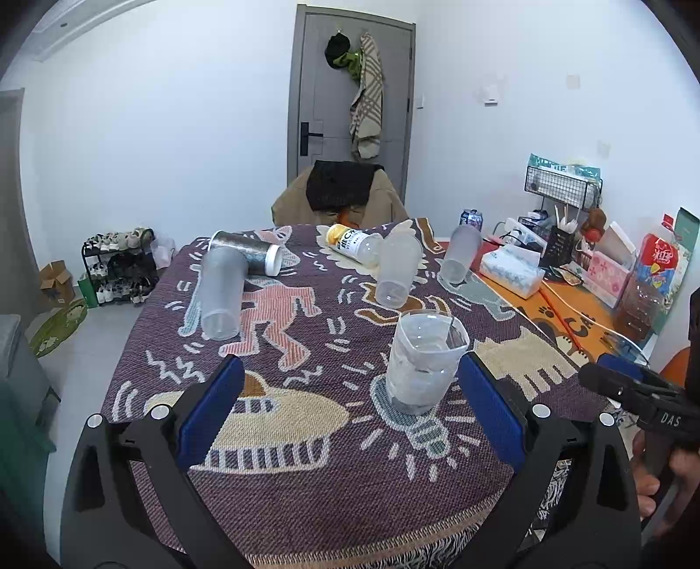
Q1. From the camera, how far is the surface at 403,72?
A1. 60.5 inches

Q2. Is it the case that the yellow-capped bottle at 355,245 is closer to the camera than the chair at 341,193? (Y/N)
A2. Y

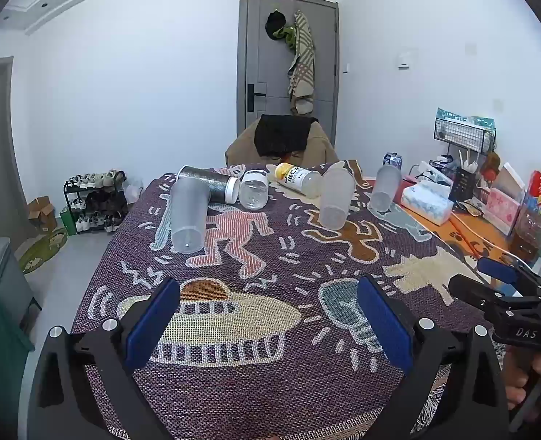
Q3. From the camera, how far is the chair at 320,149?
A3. 39.9 inches

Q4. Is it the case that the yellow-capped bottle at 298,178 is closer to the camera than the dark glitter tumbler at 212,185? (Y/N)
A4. N

